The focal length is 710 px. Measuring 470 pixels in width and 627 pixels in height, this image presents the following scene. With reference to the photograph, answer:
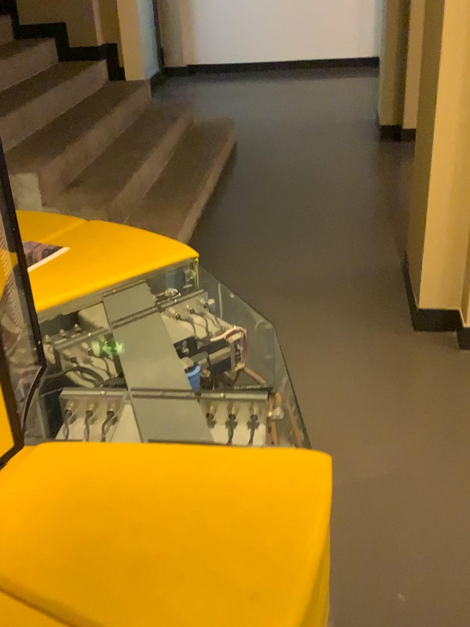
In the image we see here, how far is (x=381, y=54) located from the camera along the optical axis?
4.86 meters

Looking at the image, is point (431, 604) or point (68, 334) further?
point (68, 334)

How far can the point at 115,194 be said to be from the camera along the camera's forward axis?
3.51 metres

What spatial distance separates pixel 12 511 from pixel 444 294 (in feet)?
6.01

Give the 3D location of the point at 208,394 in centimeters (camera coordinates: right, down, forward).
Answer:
(-6, 18, 154)

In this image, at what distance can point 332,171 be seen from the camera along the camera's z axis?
4327 mm

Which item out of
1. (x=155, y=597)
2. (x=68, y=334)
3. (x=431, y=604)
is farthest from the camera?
(x=68, y=334)

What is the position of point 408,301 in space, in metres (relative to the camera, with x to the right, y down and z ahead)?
(0.66, -0.05, 2.70)

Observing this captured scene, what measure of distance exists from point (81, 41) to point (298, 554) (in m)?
4.52

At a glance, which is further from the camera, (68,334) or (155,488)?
(68,334)

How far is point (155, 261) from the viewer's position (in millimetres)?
2122

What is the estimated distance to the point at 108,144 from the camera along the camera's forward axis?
13.2ft

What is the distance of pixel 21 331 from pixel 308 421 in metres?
1.03

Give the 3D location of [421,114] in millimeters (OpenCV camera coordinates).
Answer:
(625, -665, 2376)

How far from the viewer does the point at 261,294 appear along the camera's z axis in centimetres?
297

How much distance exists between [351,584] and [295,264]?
1.77m

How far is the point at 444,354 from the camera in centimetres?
250

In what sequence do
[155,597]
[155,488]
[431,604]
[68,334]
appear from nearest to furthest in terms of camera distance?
[155,597]
[155,488]
[431,604]
[68,334]

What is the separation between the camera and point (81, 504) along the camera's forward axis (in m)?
1.19

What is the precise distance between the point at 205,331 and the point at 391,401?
2.48ft

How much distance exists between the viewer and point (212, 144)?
462cm

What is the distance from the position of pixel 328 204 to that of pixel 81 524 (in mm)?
2953
